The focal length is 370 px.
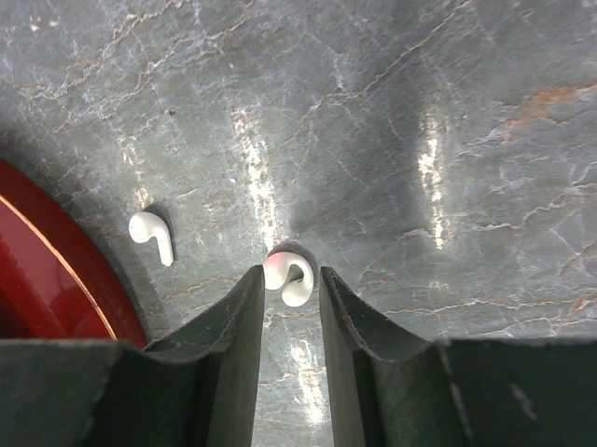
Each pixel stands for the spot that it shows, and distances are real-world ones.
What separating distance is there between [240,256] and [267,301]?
0.03m

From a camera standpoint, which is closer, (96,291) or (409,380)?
(409,380)

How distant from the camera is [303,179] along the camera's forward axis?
0.16 m

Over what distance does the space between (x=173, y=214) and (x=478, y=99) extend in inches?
5.65

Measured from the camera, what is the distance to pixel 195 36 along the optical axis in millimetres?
146

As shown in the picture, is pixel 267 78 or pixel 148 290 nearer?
pixel 267 78

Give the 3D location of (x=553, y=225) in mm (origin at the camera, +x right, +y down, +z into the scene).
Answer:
(103, 1, 145)

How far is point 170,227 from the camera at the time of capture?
0.19 meters

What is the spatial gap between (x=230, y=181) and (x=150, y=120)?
1.79 inches

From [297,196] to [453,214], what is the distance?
0.220 feet

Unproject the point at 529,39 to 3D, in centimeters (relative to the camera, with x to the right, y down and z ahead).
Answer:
(7.9, -6.3, 12.3)

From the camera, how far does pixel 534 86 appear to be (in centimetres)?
12.8

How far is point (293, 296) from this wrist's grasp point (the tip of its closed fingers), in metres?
0.03

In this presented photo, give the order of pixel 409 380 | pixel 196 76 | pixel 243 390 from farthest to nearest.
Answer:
pixel 196 76
pixel 243 390
pixel 409 380

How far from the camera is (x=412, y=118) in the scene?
0.461ft

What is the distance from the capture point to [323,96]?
0.14 metres

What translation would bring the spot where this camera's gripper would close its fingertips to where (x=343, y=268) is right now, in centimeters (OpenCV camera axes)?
(2.4, 0.0, 2.4)

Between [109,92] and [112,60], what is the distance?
14 millimetres

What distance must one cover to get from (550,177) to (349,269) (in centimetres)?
8.9

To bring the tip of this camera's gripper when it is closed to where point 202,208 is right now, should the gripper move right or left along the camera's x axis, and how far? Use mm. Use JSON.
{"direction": "left", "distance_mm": 44}

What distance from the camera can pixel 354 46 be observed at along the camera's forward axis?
135mm

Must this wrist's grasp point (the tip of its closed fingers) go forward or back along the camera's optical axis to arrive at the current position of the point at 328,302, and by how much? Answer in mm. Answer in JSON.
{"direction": "back", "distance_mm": 43}

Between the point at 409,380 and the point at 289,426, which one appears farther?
the point at 289,426

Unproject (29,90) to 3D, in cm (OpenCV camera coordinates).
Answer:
(-12.8, -6.4, 17.3)

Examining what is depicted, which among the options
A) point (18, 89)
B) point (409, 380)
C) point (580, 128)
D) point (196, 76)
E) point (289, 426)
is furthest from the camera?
point (289, 426)

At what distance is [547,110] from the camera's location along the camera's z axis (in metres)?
0.13

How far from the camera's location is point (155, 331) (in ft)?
0.72
